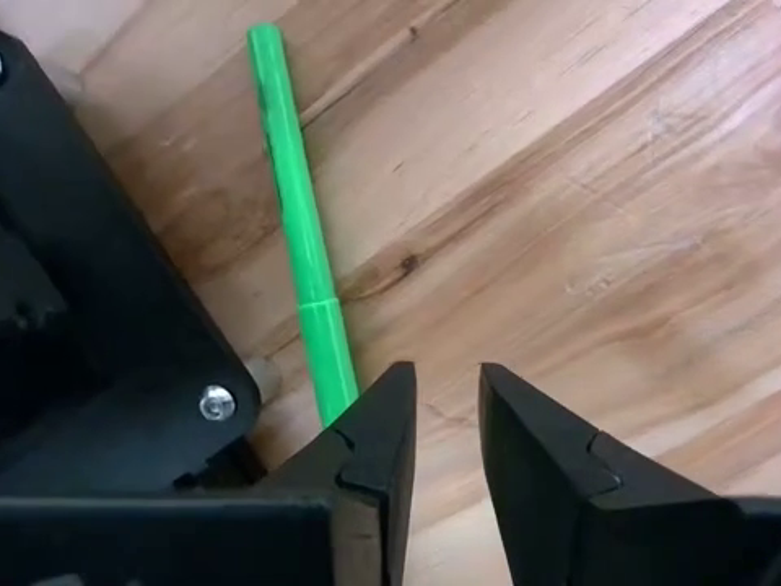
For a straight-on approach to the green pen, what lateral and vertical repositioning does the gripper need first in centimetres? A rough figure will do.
3 centimeters to the left and 0 centimeters up to line up with the green pen.

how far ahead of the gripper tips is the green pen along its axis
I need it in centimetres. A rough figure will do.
About 3 centimeters along the axis.

